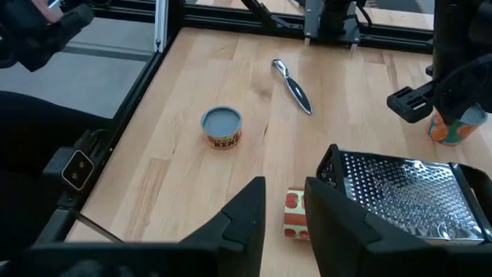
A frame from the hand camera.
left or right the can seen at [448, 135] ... Right
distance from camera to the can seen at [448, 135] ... 43.3 centimeters
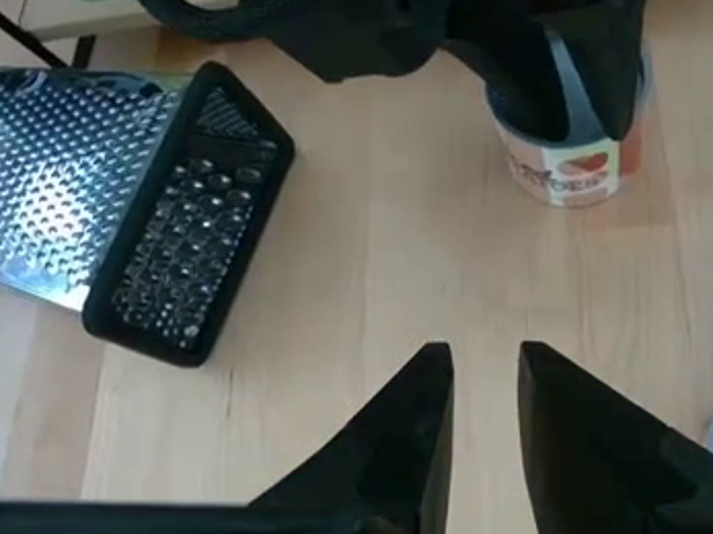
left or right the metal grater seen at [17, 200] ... Left
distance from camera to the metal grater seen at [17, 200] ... 30.2 centimeters
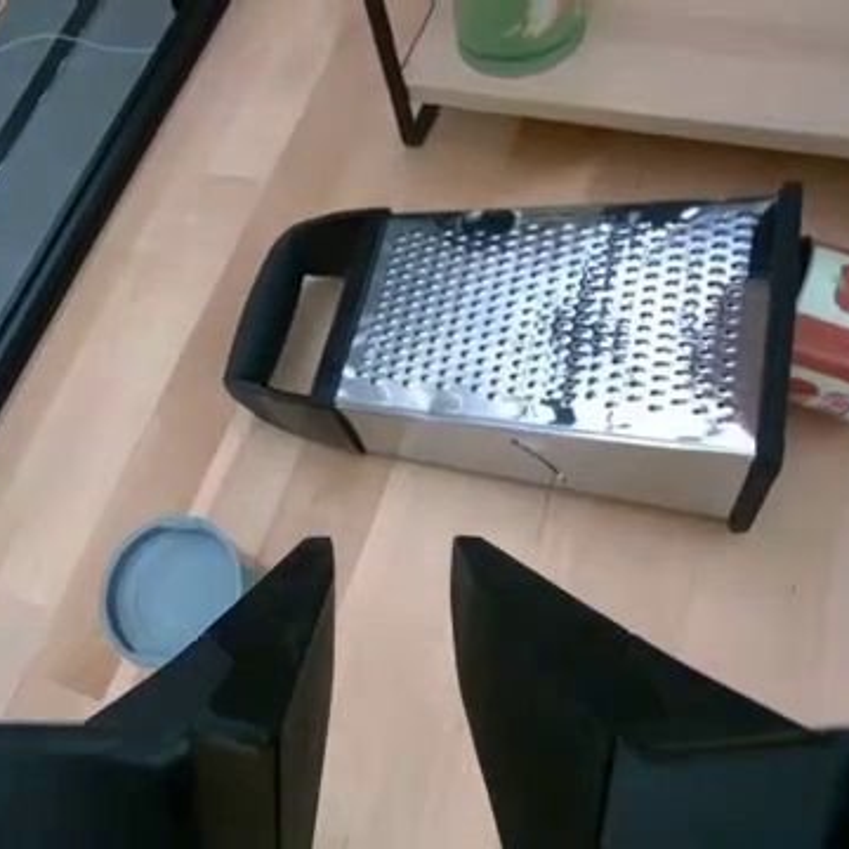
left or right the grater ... Right
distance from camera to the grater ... 30.5 centimeters
